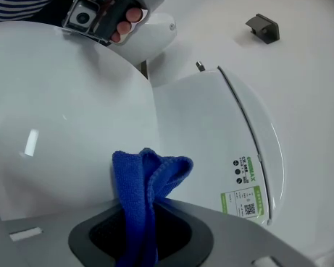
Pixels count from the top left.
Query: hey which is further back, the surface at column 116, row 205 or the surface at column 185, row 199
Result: surface at column 185, row 199
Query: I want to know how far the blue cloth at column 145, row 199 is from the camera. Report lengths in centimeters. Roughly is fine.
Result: 8
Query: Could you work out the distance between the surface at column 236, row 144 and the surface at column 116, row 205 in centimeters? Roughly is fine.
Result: 22
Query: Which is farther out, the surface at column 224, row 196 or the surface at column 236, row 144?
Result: surface at column 236, row 144
